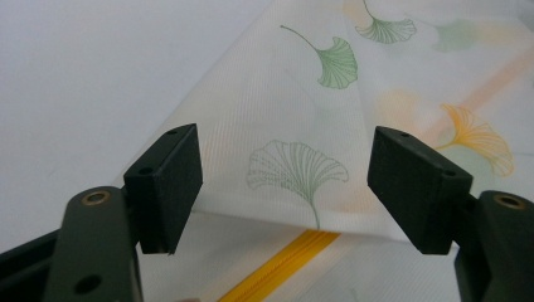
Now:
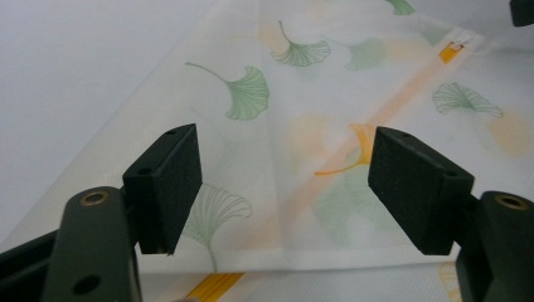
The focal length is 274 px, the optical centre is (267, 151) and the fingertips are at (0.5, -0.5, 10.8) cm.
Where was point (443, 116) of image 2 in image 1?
out of view
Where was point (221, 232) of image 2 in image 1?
[320, 192]
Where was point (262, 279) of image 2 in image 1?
[360, 243]
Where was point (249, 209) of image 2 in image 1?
[346, 174]
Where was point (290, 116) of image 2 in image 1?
[380, 90]
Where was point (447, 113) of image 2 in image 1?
out of view
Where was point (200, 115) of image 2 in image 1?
[295, 79]
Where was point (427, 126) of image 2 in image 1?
[525, 114]
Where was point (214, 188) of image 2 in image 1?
[312, 149]
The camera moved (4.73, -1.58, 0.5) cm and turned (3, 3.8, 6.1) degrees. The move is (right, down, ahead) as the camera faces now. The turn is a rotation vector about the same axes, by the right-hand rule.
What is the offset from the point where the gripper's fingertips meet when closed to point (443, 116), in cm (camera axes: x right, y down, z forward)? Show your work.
Match in image 1: out of view, so can't triangulate
Depth by eye ≈ 20.2 cm
Right of the camera = (x - centre x) * depth / focal length = (443 - 267) * 20.2 / 274 = 13.0 cm
Down from the camera = (y - centre y) * depth / focal length = (116 - 151) * 20.2 / 274 = -2.6 cm
From the fingertips = (right, down, depth) - fingertips = (13.0, -2.6, 20.2) - (0.5, -0.5, 10.8) = (12.5, -2.1, 9.4) cm
Between the fingers? no
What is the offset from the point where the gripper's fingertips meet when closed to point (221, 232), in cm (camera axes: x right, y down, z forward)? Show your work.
Match in image 1: (320, 192)
Lens distortion: small
Corrected for the turn = (320, 192) rotated by (-3, -3.8, -6.1) degrees = (307, 201)
Disparity in x = 307 - 221 = 86 px
Pixels from centre = 307 - 267 = 40 px
Depth = (focal length * move right - pixels from centre * move ahead) / disparity = (274 * 4.73 - 40 * 0.5) / 86 = (1296.02 - 20) / 86 = 1276.02 / 86 = 14.8 cm
Right of the camera = (x - centre x) * depth / focal length = (221 - 267) * 14.8 / 274 = -2.5 cm
Down from the camera = (y - centre y) * depth / focal length = (232 - 151) * 14.8 / 274 = 4.4 cm
From the fingertips = (right, down, depth) - fingertips = (-2.5, 4.4, 14.8) - (0.5, -0.5, 10.8) = (-3.0, 4.9, 4.0) cm
Between the fingers? no
